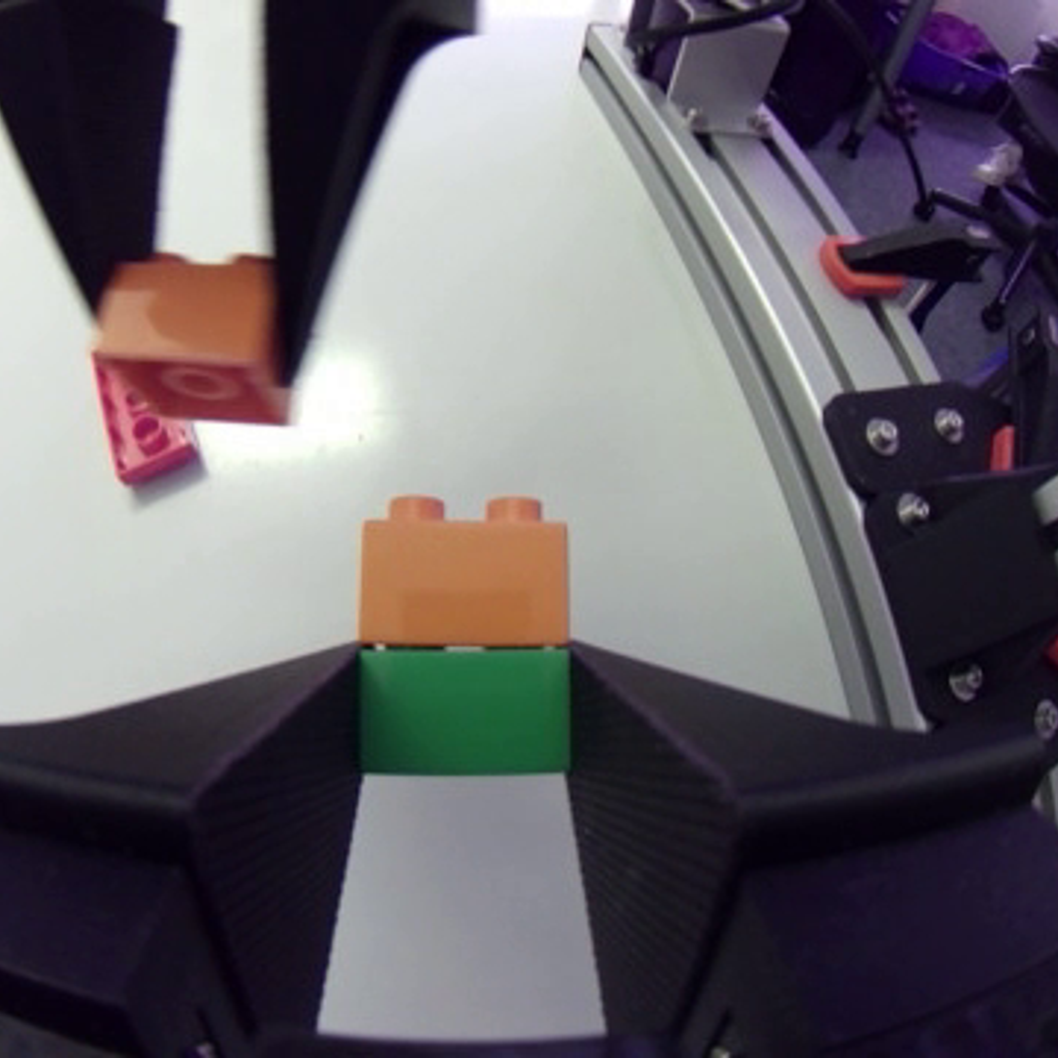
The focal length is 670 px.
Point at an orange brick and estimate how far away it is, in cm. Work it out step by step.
Pixel: (468, 568)
Edge pixels: (360, 571), (565, 571)
Span in the image = 565 - 360 = 205 px
True span ≈ 3.2 cm
Distance from the camera = focal length × true span / span in the image = 670 × 3.2 / 205 = 10.5 cm
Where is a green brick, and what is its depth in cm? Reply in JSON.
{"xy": [465, 712], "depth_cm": 9.7}
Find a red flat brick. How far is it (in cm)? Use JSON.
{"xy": [139, 433], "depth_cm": 23.1}
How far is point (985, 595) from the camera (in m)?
0.15
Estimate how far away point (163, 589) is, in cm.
21.5
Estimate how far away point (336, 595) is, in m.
0.22
